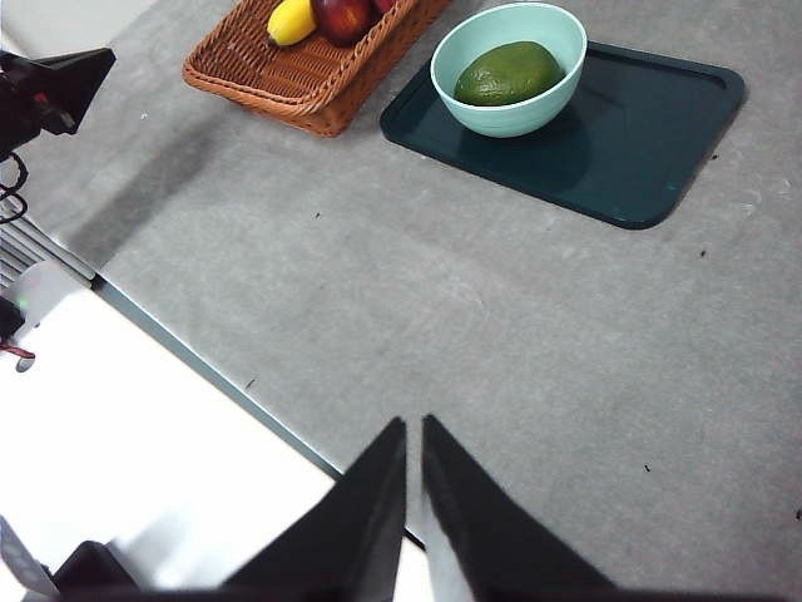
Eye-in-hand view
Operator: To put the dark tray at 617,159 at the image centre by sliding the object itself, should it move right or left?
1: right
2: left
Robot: 2
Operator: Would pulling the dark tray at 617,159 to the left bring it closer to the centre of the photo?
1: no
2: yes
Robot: 2
